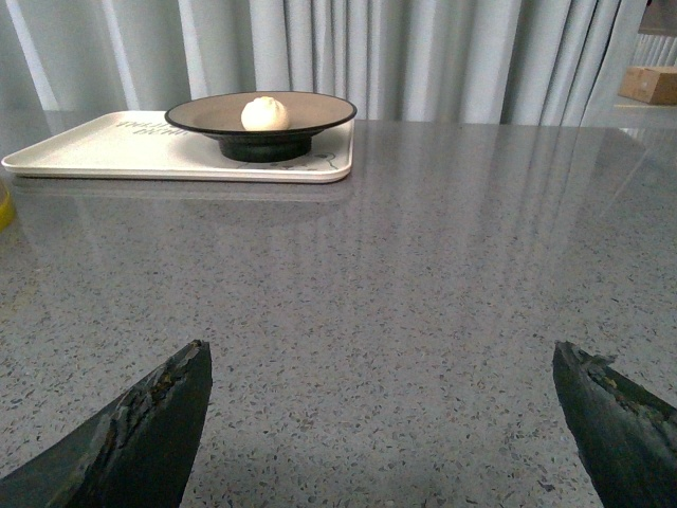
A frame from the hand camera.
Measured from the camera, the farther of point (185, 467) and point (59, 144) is point (59, 144).
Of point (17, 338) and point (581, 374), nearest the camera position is point (581, 374).
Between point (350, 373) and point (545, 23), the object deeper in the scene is point (545, 23).
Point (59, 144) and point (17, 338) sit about 15.5 in from each other.
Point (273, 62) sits 25.5 in from the camera.
